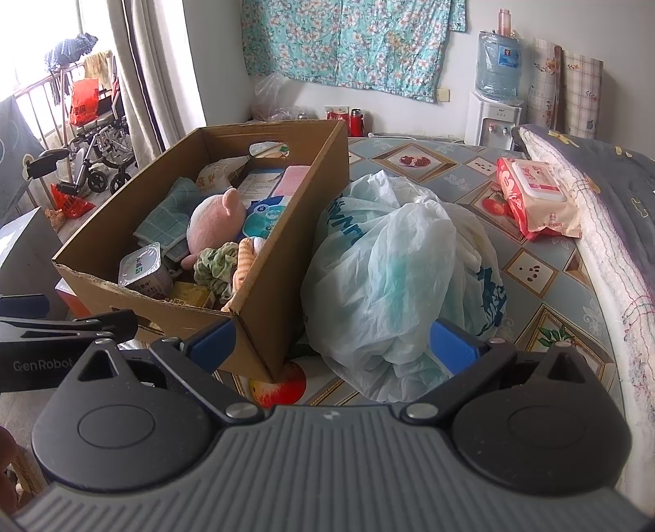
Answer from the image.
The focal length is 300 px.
Of the bulging pale plastic bag near x=393, y=278 and the patterned tabletop near x=543, y=278, the camera is closer to the bulging pale plastic bag.
In camera coordinates, the surface at x=535, y=364 has a depth of 3 inches.
Looking at the surface at x=590, y=337 and the surface at x=367, y=75, the camera sits closer to the surface at x=590, y=337.
The depth of the surface at x=113, y=100 is 58 inches.
The z-distance from the camera to the surface at x=245, y=387 is 11 inches.
The distance between the lens and the surface at x=412, y=151 is 25 inches.
